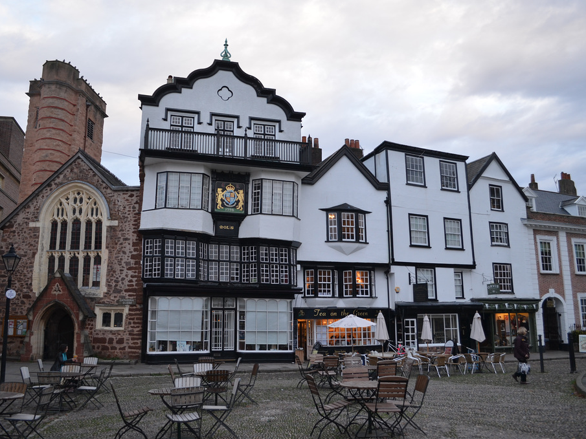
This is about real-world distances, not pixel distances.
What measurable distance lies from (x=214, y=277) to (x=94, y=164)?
332 inches

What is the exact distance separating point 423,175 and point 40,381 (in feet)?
76.5

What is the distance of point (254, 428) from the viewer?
997 cm

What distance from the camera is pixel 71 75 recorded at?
111 ft

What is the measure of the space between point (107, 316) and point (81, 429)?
1383cm

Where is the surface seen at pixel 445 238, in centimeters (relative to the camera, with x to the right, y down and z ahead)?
(881, 109, 2901)

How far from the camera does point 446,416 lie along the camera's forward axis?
37.1ft

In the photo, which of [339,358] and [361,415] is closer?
[361,415]

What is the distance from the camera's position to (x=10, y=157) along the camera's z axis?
4235 cm

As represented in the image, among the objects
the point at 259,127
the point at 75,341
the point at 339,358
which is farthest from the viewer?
the point at 259,127

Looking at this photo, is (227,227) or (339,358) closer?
(339,358)

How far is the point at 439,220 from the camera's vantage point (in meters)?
29.1

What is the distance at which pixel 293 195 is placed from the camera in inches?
988

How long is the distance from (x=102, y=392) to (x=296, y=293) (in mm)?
11779

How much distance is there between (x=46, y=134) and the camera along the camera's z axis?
32333 millimetres

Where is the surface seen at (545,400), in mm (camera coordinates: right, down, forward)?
(6759, 4856, 13479)

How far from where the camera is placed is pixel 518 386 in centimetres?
1613

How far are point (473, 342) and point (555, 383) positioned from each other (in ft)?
37.6

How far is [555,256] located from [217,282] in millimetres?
22379

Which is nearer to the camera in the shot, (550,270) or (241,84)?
(241,84)

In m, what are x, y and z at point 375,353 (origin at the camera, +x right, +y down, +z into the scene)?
(3.44, 5.62, 20.90)

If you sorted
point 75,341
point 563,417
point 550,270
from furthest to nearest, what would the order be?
point 550,270 > point 75,341 > point 563,417

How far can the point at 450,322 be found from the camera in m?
28.0
